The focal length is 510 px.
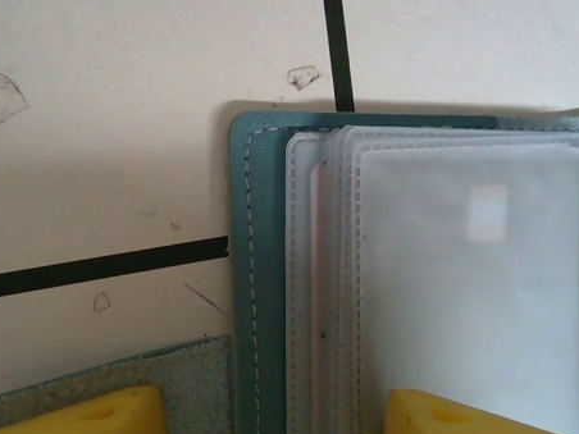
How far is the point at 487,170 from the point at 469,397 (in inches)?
1.74

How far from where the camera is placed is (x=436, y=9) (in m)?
0.107

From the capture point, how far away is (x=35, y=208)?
85 millimetres

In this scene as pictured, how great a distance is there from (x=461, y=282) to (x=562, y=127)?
4.6cm

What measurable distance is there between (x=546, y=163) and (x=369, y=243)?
0.040 metres

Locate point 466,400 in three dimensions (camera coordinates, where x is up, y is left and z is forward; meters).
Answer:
(-0.036, -0.035, 0.100)

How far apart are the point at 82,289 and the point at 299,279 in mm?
39

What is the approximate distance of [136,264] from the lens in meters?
0.091

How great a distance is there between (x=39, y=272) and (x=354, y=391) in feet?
0.196

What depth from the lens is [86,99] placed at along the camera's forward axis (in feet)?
0.285

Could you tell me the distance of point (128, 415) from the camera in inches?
3.00

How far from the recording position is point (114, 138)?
0.291 ft

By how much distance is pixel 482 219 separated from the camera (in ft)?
0.322

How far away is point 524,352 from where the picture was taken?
10.3cm

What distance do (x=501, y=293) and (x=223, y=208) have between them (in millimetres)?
57

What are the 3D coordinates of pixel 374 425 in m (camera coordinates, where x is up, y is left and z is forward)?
(-0.038, -0.016, 0.093)

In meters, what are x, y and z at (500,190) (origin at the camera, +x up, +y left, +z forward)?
(0.005, -0.040, 0.099)

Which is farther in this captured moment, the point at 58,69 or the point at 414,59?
the point at 414,59

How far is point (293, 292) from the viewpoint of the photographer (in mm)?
94
